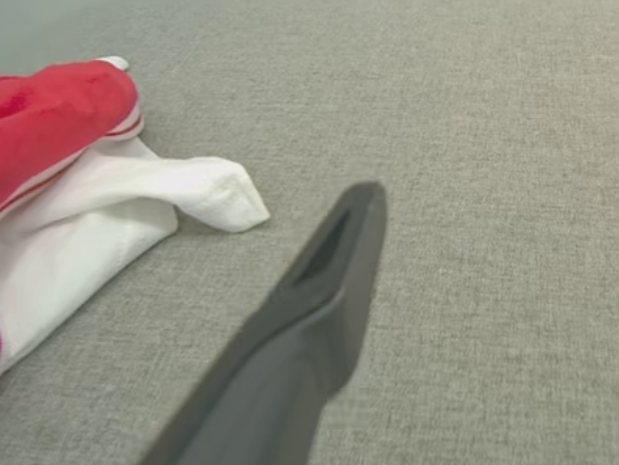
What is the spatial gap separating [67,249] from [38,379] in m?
0.042

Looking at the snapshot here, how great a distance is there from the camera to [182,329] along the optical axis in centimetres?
22.2

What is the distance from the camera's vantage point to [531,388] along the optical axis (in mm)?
177

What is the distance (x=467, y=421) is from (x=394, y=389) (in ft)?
0.077

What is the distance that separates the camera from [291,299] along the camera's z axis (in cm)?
8.5

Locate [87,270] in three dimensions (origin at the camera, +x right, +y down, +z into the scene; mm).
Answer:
(-70, 11, 237)

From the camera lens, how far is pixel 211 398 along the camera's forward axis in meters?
0.074

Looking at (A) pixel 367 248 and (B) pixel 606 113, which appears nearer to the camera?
(A) pixel 367 248

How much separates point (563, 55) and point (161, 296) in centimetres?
21.3

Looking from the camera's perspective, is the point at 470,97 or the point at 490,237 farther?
the point at 470,97

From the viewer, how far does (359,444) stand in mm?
181

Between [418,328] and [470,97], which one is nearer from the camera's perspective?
[418,328]

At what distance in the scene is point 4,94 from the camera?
247 mm

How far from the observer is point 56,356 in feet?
0.743

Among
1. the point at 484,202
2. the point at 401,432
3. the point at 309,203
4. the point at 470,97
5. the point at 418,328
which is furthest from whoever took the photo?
the point at 470,97

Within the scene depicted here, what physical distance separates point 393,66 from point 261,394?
0.867ft

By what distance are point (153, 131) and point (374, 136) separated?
0.101 metres

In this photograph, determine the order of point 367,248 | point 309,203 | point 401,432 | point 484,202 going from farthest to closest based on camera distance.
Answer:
point 309,203, point 484,202, point 401,432, point 367,248

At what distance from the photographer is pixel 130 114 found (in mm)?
279

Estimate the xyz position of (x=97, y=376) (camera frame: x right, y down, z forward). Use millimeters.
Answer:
(-60, 42, 217)

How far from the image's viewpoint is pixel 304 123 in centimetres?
29.0

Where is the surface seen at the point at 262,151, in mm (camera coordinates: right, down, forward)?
(-19, -34, 281)

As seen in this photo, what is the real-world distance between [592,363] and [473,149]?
0.352ft
